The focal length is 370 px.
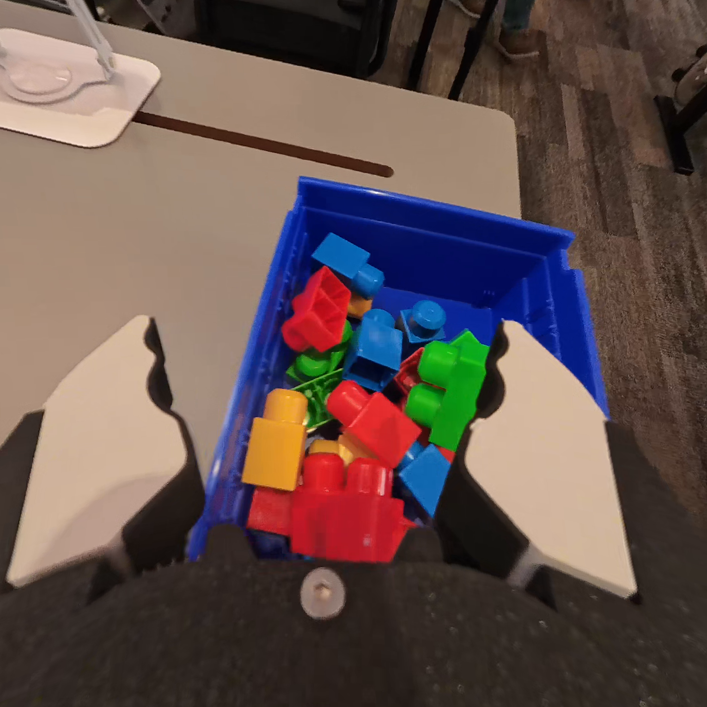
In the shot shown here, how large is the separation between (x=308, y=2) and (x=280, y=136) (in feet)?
2.596

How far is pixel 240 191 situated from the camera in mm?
385

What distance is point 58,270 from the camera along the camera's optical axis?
1.030 ft

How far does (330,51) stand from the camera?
3.227 feet

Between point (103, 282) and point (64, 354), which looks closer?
point (64, 354)

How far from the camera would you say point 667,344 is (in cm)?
136.1

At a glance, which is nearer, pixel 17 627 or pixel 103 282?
pixel 17 627

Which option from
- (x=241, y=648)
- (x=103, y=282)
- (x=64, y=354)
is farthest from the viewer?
(x=103, y=282)

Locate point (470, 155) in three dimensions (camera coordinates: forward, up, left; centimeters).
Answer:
(46.8, 25.0, -14.3)

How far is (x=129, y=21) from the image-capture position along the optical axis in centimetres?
157.6

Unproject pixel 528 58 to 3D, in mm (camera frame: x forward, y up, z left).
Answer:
(2003, 1593, -925)

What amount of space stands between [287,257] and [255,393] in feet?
0.327

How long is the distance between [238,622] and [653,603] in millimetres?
57

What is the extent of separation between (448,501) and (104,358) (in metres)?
0.090

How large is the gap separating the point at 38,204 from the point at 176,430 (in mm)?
412

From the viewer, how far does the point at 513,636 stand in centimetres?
4.9

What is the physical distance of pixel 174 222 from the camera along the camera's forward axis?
356 millimetres

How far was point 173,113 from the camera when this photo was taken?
41.4cm

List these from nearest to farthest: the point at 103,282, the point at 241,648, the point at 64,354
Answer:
the point at 241,648 < the point at 64,354 < the point at 103,282

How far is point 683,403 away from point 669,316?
1.082 ft

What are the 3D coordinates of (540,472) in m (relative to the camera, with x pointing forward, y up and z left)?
(0.075, -0.022, -0.035)

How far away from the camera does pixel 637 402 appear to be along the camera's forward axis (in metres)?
1.253
